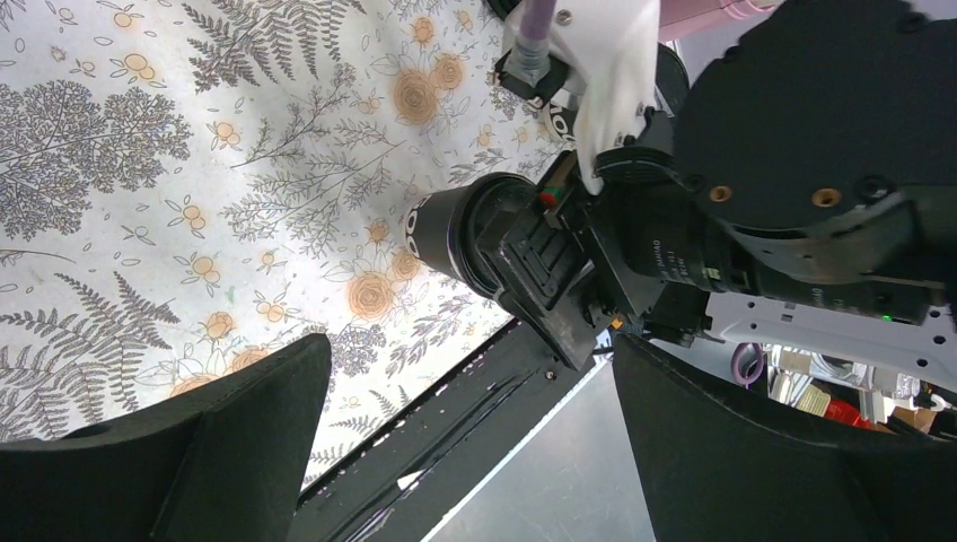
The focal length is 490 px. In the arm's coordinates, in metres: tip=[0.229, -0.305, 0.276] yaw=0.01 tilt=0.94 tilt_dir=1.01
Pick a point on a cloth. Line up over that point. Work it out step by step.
Cloth: pixel (230, 130)
Where the gripper would land: (267, 264)
Gap right in the picture ≈ -0.020 m
Gap up in the picture ≈ 0.095 m
Picture right, in the arm's axes = (cos(yaw), sin(yaw)) = (cos(0.01), sin(0.01)) = (1.000, 0.010)
Picture up, in the arm's axes = (-sin(yaw), cos(yaw)) = (-0.010, 1.000)
Move = gap right × picture right + gap up × picture up = -0.020 × (1.000, 0.010) + 0.095 × (-0.010, 1.000) = (-0.021, 0.095) m
Goal = tip + move = (0.229, -0.305) + (-0.021, 0.095) = (0.208, -0.210) m
Distance to move = √((-0.021)² + 0.095²) = 0.097 m
Already lined up (within 0.02 m)? 0.097 ≥ 0.02, so no
